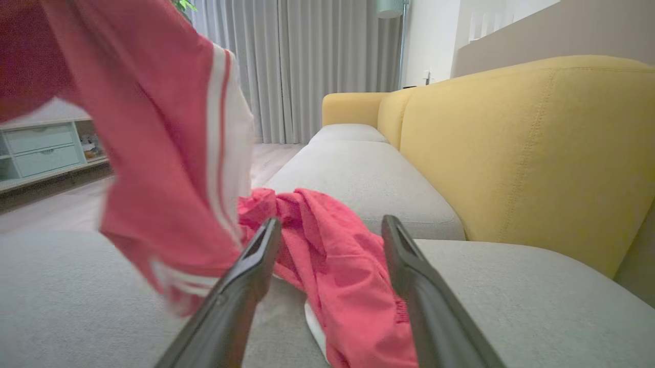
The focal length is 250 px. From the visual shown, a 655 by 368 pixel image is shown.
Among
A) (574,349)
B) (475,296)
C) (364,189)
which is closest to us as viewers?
(574,349)

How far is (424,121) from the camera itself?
1048mm

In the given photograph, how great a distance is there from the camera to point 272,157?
9.194ft

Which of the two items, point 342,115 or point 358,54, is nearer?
point 342,115

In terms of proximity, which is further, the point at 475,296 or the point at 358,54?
the point at 358,54

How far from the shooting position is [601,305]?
0.282m

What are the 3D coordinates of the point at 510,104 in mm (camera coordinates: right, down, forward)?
(369, -202, 499)

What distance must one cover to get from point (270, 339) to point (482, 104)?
67.4cm

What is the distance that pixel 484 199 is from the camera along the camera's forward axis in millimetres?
565

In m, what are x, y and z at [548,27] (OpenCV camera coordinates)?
(0.722, -0.579, 0.782)

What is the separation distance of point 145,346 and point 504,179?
0.624m

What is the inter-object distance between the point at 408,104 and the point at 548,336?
4.602ft

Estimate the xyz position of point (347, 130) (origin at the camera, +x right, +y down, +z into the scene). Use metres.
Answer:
(0.167, -0.629, 2.133)

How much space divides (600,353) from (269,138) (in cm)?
381.5

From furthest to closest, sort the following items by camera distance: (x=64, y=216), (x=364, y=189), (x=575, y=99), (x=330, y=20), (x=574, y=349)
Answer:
(x=330, y=20) > (x=64, y=216) > (x=364, y=189) > (x=575, y=99) > (x=574, y=349)

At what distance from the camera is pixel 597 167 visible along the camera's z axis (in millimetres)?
434

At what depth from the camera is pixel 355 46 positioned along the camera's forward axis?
126.30 inches

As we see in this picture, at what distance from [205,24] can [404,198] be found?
393.7 cm

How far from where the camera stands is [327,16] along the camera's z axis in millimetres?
3110

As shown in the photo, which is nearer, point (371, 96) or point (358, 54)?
point (371, 96)

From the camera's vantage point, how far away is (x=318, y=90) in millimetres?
3426

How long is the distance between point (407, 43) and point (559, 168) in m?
2.974

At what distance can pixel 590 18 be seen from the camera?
622 millimetres
